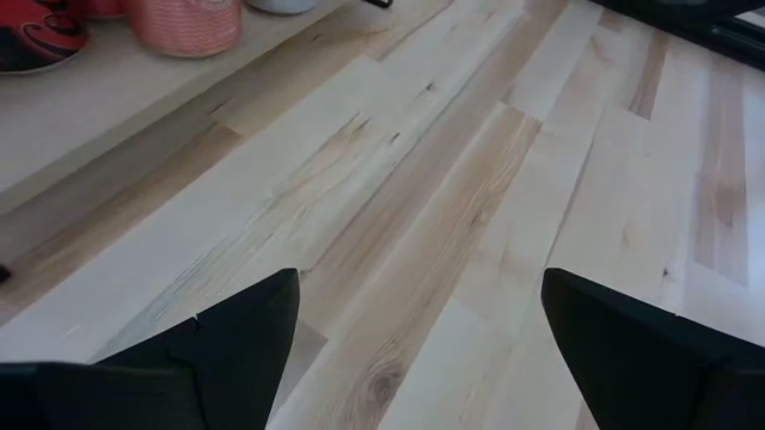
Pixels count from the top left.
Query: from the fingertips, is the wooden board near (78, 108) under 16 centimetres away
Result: No.
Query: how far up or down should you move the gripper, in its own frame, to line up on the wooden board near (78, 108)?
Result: 4.1 centimetres up.
